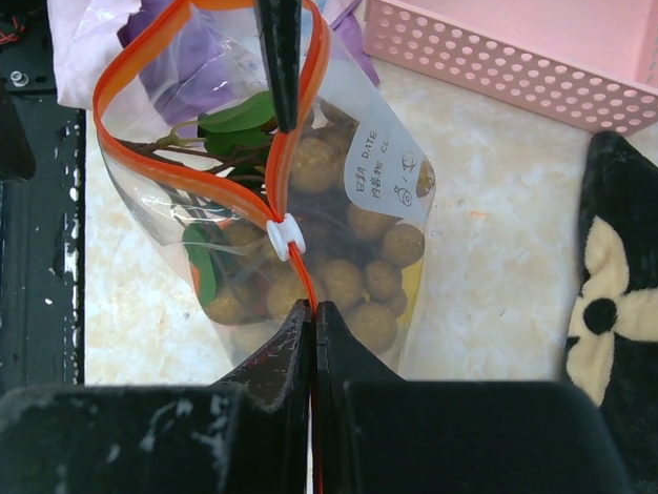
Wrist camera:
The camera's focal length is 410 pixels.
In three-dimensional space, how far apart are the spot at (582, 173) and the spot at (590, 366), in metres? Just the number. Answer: 0.185
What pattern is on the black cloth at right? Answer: A cream flower
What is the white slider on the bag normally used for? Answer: It is used to open and close the bag's seal.
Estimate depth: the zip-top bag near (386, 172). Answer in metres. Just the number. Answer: 0.205
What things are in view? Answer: Clear zip bag, round brown fruit, green leaves, pink basket, black flowered cloth, purple cloth, black gripper
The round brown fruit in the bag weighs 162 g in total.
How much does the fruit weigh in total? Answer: The fruit weighs 162 g in total.
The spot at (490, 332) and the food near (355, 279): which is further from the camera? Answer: spot at (490, 332)
